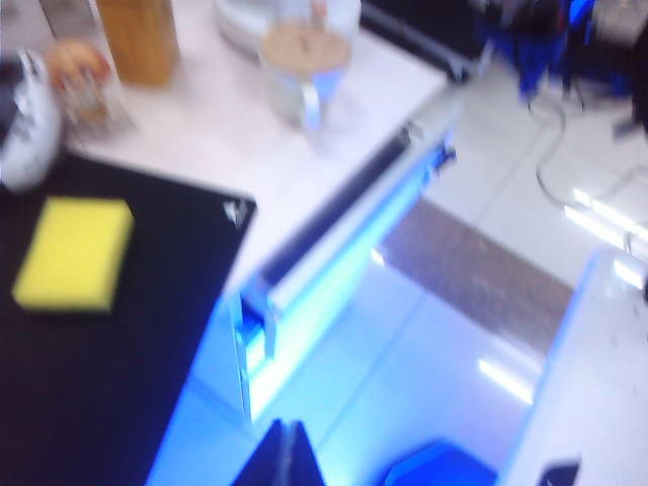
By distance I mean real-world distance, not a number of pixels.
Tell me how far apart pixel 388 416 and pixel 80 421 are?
877 mm

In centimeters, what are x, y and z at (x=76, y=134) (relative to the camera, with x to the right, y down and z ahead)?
(-28.2, -12.1, 50.9)

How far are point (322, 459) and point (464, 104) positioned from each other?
1385mm

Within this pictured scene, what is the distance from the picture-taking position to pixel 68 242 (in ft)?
1.305

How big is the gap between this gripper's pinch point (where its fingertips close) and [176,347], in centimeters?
32.8

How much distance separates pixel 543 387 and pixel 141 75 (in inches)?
21.72

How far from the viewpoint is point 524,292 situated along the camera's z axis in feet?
4.470

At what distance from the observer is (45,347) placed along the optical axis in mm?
380

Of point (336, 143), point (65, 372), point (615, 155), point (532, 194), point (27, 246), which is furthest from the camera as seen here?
point (615, 155)

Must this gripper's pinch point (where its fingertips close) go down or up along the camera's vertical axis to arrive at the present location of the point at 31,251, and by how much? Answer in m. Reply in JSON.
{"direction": "up", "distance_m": 0.032}

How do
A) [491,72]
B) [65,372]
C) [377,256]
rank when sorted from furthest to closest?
[491,72] → [377,256] → [65,372]

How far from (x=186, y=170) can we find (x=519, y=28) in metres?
0.383

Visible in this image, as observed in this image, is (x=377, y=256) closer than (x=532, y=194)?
Yes

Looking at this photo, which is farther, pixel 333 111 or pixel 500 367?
pixel 500 367

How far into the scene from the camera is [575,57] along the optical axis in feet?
1.546

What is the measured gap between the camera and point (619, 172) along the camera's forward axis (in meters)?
1.714

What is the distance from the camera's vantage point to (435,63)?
1929 mm

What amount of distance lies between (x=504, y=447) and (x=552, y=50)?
0.956m

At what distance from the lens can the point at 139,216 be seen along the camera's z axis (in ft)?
1.510

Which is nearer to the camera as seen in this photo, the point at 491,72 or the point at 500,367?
the point at 500,367

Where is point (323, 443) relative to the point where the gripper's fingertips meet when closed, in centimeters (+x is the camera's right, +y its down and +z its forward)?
(-1.2, 42.4, 97.2)

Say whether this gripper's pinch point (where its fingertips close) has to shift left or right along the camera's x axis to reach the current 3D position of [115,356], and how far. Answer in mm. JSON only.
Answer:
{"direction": "left", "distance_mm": 171}

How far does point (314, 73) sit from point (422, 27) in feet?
4.947

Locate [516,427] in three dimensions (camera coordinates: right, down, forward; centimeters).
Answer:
(45.4, 45.2, 113.9)

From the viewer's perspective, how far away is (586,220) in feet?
5.111

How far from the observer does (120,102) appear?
54.5 centimetres

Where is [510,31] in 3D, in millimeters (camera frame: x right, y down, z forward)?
(187, -222, 484)
